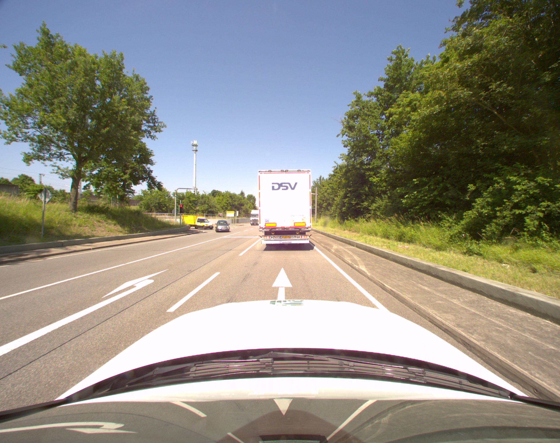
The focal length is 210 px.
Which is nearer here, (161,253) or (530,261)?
(530,261)

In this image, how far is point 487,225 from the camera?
636 cm

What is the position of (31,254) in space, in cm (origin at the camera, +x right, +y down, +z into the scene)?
(-1058, 141, 878)

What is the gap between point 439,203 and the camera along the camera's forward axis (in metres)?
9.61

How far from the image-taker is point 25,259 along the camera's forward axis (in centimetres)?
803

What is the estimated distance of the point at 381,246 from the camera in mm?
9299

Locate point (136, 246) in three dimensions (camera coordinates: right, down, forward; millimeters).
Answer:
(-8868, 1556, 12633)

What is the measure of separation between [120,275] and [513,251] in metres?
10.6

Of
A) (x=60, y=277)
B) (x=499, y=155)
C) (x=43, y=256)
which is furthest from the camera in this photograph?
(x=43, y=256)

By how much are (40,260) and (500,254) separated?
15.3 m

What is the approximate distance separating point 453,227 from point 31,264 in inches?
572

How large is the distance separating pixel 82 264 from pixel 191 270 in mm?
4520

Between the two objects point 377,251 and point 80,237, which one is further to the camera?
point 80,237

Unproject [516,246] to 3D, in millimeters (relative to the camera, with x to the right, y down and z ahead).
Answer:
(6258, 687, 5639)

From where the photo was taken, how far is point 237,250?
10.6m

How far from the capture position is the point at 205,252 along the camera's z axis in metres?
10.0

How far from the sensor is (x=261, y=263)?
7468mm

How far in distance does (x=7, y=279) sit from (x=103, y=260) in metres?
2.65

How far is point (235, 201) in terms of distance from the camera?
7793 cm

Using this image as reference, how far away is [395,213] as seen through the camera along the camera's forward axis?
1330 centimetres

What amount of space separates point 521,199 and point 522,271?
8.14 ft

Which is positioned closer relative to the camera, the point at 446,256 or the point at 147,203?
the point at 446,256

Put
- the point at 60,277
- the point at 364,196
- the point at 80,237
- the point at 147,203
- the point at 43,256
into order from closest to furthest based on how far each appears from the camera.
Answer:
the point at 60,277
the point at 43,256
the point at 80,237
the point at 364,196
the point at 147,203
